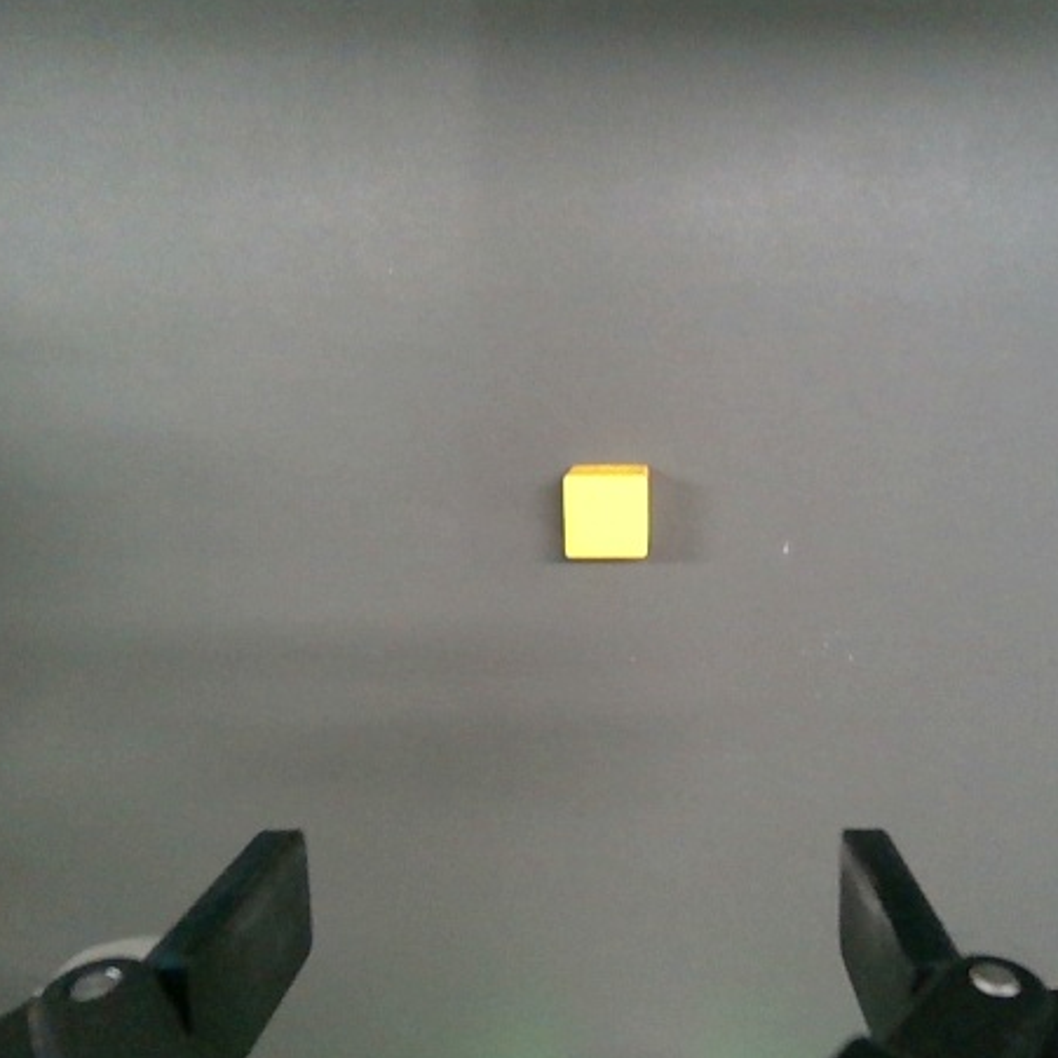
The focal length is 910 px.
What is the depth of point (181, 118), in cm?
55.6
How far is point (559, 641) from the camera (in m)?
0.614
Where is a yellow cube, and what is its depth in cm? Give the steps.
Position in the image: (606, 496)
Opposite edges: (606, 465), (606, 559)
Size in the image = 559 - 465 = 94 px
Real size ≈ 5.7 cm
Distance = focal length × real size / size in the image = 910 × 5.7 / 94 = 55.2 cm
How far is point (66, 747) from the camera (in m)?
0.648
